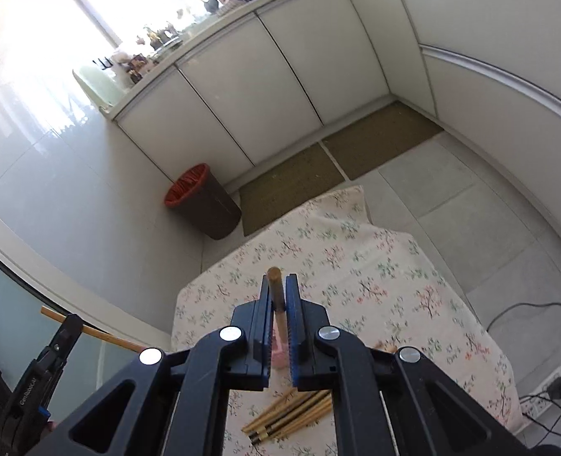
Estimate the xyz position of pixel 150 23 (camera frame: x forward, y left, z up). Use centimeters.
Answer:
(108.2, 82.9, 129.1)

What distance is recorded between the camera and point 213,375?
5.8 centimetres

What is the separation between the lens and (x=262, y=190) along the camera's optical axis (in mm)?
1261

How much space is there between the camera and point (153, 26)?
1102 millimetres

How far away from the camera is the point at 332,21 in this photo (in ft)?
2.681

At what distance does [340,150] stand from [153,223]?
0.893 m

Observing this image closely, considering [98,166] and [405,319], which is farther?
[98,166]

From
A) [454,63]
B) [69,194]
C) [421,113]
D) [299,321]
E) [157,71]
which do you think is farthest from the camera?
[421,113]

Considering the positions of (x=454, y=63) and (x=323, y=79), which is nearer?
(x=454, y=63)

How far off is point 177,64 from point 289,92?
1.674 ft

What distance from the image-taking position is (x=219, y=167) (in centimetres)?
124.7

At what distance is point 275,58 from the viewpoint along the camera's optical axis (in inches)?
36.01

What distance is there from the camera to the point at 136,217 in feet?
2.926

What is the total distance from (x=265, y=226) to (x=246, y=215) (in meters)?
0.162

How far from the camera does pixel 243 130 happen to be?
1130mm

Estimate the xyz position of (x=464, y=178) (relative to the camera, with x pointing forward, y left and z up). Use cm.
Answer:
(70.9, -63.4, 16.6)

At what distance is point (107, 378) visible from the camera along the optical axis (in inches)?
15.46

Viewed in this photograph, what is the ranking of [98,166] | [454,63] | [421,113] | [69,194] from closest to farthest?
[454,63]
[69,194]
[98,166]
[421,113]

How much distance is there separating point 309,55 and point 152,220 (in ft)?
3.184

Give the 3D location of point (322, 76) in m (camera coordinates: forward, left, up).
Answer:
(1.000, -0.191, 0.678)

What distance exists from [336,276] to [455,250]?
409 millimetres

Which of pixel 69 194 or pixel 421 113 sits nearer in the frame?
pixel 69 194

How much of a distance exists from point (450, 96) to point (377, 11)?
431mm
